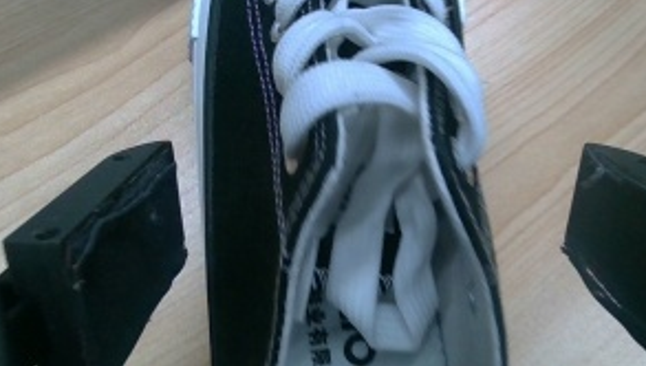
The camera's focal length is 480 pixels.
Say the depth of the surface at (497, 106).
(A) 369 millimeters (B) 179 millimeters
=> B
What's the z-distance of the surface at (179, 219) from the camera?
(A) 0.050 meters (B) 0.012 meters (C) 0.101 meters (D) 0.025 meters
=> C
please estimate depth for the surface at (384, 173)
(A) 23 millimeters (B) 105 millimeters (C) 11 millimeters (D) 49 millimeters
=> B
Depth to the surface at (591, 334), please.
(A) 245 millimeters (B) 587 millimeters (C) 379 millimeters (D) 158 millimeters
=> D
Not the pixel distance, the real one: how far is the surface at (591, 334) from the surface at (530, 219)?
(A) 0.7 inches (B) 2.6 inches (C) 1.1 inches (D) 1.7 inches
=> D
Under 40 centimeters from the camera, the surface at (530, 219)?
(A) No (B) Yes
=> B
